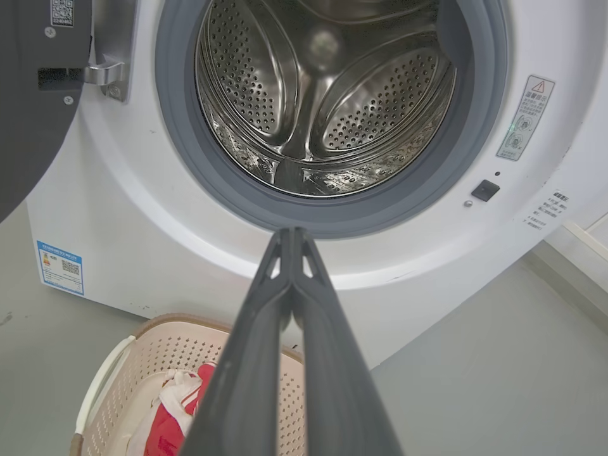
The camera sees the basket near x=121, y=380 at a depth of 40.8 centimetres.
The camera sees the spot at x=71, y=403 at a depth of 43.6 centimetres.
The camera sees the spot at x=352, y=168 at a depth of 76.9 centimetres.
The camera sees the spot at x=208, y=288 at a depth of 47.0 centimetres.
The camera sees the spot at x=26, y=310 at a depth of 48.8 centimetres.
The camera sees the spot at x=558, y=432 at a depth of 79.8 centimetres.
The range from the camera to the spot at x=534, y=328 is 110.8 centimetres.
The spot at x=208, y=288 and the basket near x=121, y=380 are 16.2 centimetres apart.
